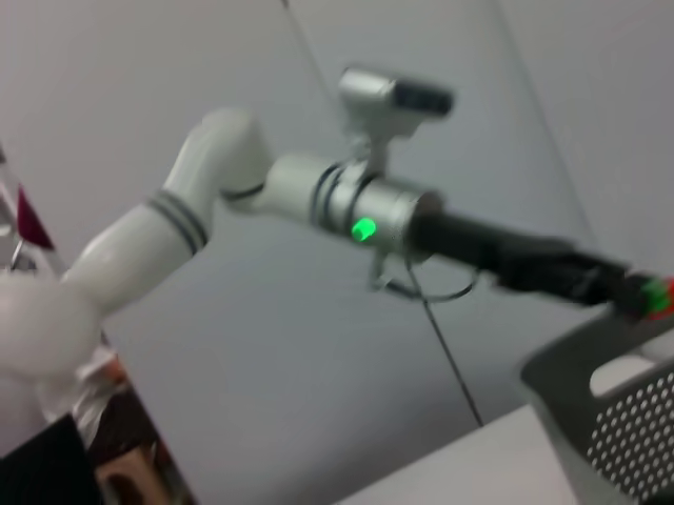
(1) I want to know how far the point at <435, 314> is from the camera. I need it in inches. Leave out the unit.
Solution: 34.2
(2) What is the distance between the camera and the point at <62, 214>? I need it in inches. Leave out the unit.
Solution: 31.3
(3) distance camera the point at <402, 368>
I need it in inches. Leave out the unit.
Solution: 34.5
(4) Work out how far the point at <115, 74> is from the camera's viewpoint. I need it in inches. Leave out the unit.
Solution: 30.4
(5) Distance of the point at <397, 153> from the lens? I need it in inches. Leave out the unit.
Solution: 32.2
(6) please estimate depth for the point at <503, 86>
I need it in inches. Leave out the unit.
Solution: 32.2
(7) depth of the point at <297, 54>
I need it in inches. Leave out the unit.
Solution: 30.8
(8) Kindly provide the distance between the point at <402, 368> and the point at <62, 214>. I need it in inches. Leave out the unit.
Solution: 19.0
